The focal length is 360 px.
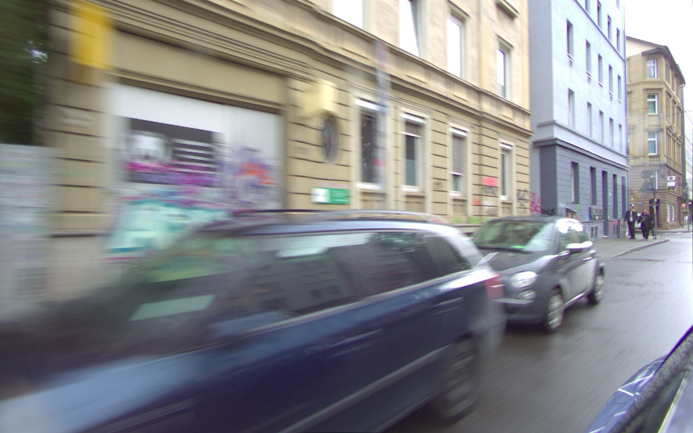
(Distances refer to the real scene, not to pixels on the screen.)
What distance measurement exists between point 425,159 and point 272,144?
183 inches

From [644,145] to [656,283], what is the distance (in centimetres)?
3824

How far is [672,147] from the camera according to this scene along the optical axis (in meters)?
37.9

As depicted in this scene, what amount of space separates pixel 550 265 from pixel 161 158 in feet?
18.6

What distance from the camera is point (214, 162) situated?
233 inches

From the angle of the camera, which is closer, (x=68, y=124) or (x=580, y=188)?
(x=68, y=124)

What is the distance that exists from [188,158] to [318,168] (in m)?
2.42

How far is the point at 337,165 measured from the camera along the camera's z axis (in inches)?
292

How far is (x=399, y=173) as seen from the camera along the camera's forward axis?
8.74 m

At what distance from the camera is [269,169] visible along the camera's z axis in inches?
259

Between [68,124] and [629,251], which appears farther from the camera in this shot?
[629,251]

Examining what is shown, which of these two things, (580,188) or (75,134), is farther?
(580,188)

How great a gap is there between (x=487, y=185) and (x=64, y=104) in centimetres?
1081

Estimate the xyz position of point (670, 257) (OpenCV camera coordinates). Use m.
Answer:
(11.87, 1.56, 12.94)

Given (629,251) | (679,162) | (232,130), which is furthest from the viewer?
(679,162)

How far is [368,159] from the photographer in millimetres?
8877

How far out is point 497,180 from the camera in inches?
476

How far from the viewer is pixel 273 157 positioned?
665 cm

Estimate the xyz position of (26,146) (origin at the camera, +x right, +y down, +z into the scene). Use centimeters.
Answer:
(-371, -74, 422)

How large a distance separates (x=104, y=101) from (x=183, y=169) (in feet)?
4.39

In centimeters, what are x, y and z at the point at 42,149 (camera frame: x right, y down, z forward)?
(-360, -72, 431)

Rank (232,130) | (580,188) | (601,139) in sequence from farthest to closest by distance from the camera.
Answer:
1. (601,139)
2. (580,188)
3. (232,130)

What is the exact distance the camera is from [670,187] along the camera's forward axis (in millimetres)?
36216
